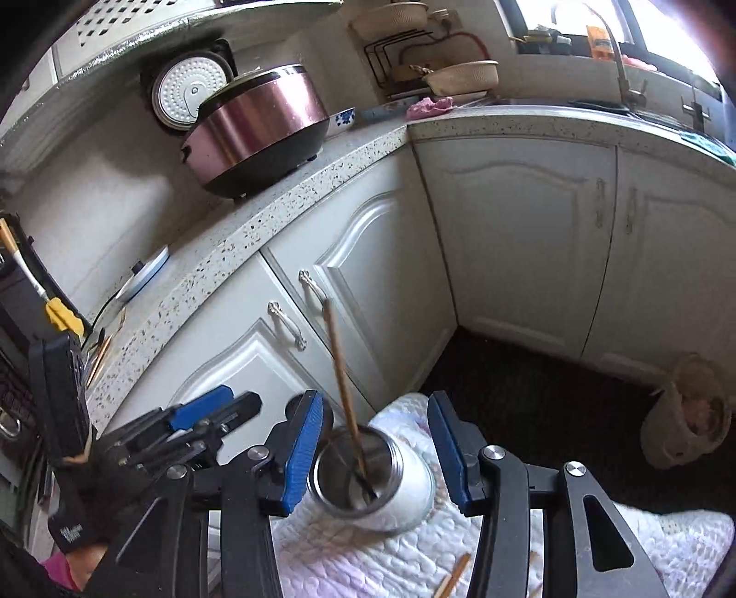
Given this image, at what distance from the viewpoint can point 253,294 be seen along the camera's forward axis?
0.39 meters

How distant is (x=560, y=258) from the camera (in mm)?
551

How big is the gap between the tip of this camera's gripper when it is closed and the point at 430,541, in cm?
23.3

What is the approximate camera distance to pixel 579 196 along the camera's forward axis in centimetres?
41.3

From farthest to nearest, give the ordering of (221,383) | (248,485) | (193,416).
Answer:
(221,383) > (193,416) > (248,485)

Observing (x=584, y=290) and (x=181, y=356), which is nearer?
(x=181, y=356)

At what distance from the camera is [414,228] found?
0.66m

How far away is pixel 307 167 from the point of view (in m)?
0.46

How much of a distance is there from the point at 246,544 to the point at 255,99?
521 millimetres

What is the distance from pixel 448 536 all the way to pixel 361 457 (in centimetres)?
14.3

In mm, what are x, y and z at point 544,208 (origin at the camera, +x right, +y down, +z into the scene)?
(376, -256, 490)

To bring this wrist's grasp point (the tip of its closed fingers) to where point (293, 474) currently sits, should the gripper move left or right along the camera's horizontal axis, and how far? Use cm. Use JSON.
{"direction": "left", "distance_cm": 2.3}

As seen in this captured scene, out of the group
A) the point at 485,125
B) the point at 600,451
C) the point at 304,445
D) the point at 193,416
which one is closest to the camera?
the point at 304,445

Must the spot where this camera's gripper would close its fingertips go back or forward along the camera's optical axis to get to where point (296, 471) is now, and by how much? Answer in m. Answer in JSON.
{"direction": "back", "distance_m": 0.054}

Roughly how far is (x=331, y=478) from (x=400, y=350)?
1.731 ft

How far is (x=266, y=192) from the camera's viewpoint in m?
0.43

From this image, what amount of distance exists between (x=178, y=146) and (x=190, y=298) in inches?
23.32

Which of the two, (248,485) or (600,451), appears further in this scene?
(600,451)

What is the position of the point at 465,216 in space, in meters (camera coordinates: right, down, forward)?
(0.239, -0.277, 0.646)

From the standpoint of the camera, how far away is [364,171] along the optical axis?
19.01 inches

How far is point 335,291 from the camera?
0.51 metres

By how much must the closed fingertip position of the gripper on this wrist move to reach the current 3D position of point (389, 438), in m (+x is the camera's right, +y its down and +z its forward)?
(0.014, 0.054, 0.091)

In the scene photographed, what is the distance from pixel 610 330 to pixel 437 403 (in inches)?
30.74

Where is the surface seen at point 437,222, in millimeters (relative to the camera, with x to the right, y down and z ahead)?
(180, -281, 714)

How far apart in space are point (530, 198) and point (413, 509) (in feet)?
1.99

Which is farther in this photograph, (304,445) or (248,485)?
(304,445)

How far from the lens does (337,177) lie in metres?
0.42
